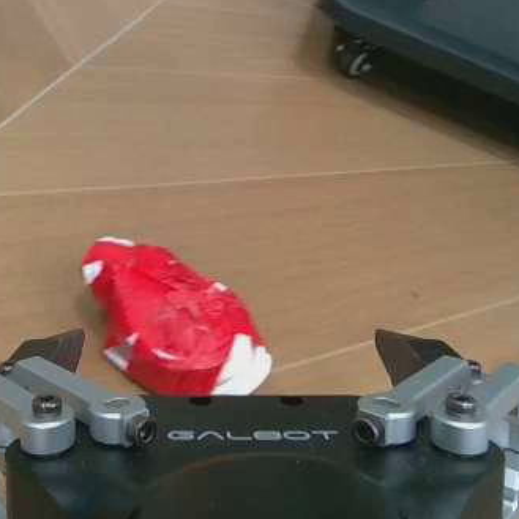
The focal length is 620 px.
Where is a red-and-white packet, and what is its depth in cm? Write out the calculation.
Position in the image: (174, 333)
Endpoints: (82, 274), (261, 384)
Span in pixels = √((261 − 82)² + (384 − 274)²) = 210 px
Physical span ≈ 8.9 cm
Depth = focal length × physical span ÷ span in pixels = 620 × 8.9 ÷ 210 = 26.3 cm
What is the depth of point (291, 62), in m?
0.615
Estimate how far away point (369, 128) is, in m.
0.556
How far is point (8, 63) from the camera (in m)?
0.436
